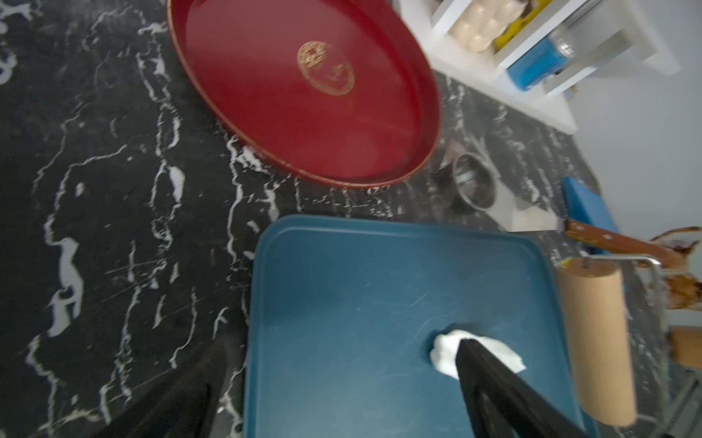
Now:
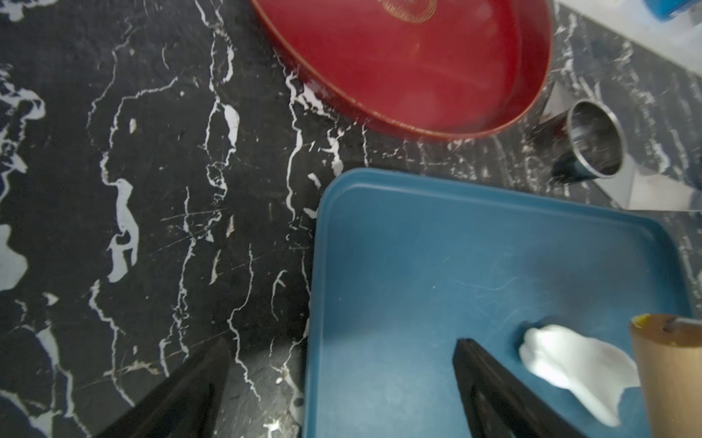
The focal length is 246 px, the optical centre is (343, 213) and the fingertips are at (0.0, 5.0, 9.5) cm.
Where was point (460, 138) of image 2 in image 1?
[377, 185]
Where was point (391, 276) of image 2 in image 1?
[321, 303]
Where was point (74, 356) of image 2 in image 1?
[7, 413]
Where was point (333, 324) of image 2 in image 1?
[270, 351]
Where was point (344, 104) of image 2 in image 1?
[277, 164]
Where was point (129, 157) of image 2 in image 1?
[75, 217]
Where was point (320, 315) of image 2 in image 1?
[258, 343]
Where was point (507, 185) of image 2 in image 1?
[418, 219]
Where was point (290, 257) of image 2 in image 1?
[231, 295]
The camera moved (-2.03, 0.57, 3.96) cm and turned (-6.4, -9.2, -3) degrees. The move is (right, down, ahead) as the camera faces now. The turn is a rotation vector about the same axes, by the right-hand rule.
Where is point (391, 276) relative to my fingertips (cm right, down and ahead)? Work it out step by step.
In image 1: (321, 303)
Lens distortion: small
With the camera's turn undone = (321, 303) rotated by (6.4, 9.2, 3) degrees = (357, 273)
Parallax in x = 357 - 391 = -34 px
Pixels from centre = 357 - 343 = 14 px
Depth = (focal length * move right - pixels from centre * move ahead) / parallax = (246 * (-2.03) - 14 * 3.96) / (-34) = (-499.38 - 55.44) / (-34) = -554.82 / (-34) = 16.3 cm
Right of the camera ~ 3.2 cm
Down from the camera ~ 3.9 cm
Offset = (right, down, depth) - fingertips = (3.2, 3.9, 16.3) - (0.0, 5.0, 9.5) = (3.2, -1.1, 6.8) cm
Between the fingers? no
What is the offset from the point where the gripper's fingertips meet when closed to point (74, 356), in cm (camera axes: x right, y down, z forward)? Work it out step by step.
In image 1: (7, 413)
Lens distortion: small
With the camera's turn undone = (7, 413) rotated by (6.4, 9.2, 3) degrees = (110, 331)
Parallax in x = 110 - 74 = 36 px
Pixels from centre = 110 - 343 = -233 px
Depth = (focal length * move right - pixels from centre * move ahead) / parallax = (246 * (-2.03) - (-233) * 3.96) / 36 = (-499.38 - (-922.68)) / 36 = 423.3 / 36 = 11.8 cm
Right of the camera ~ -13.0 cm
Down from the camera ~ 6.5 cm
Offset = (right, down, depth) - fingertips = (-13.0, 6.5, 11.8) - (0.0, 5.0, 9.5) = (-13.0, 1.5, 2.3) cm
Between the fingers? no
